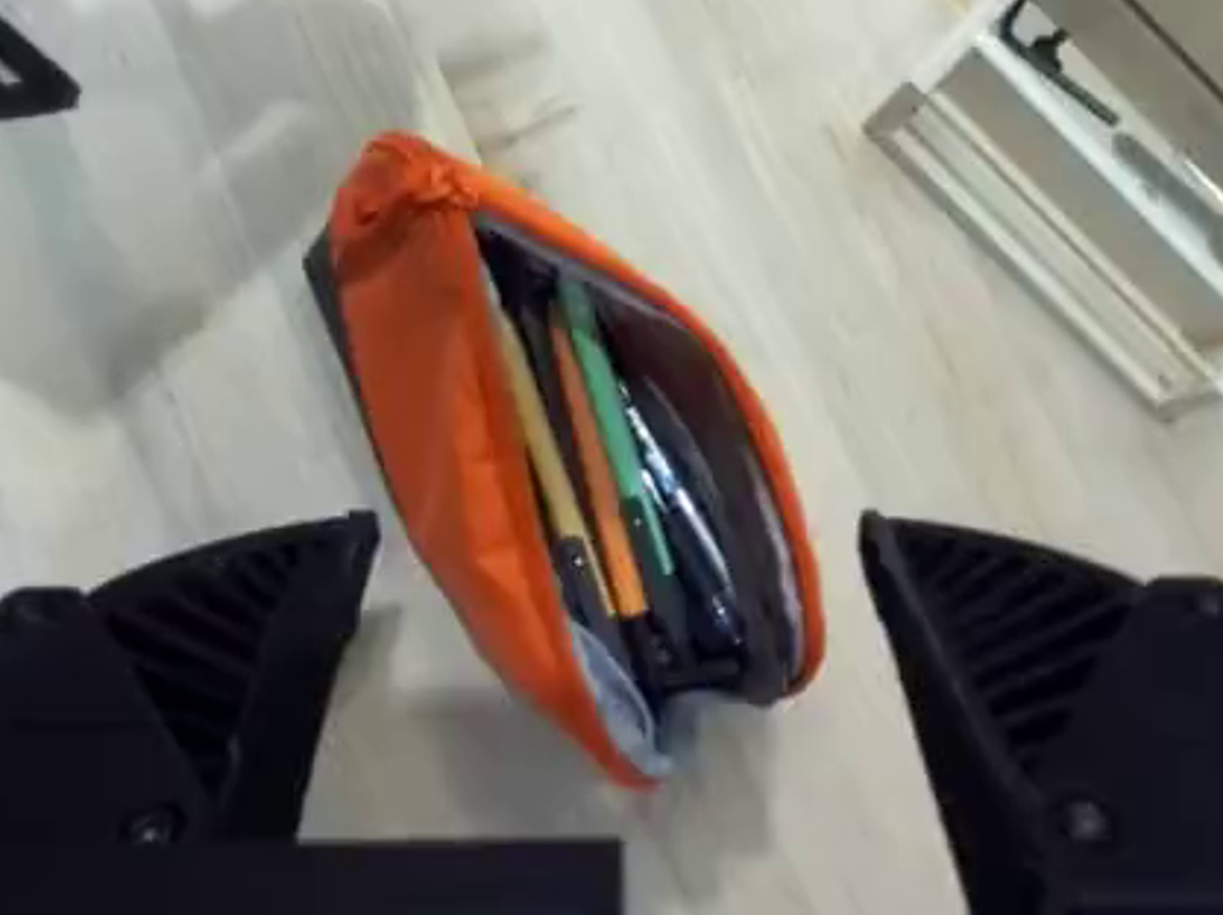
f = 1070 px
Looking at this photo, what's the depth of the green pen at pixel 579,315? Reply in plain English. That's 37.5 cm.
Looking at this photo, what's the depth of the bag? Reply in plain English. That's 37.4 cm.
How long is the bag? Reply in plain English. Roughly 22.0 cm at its longest.
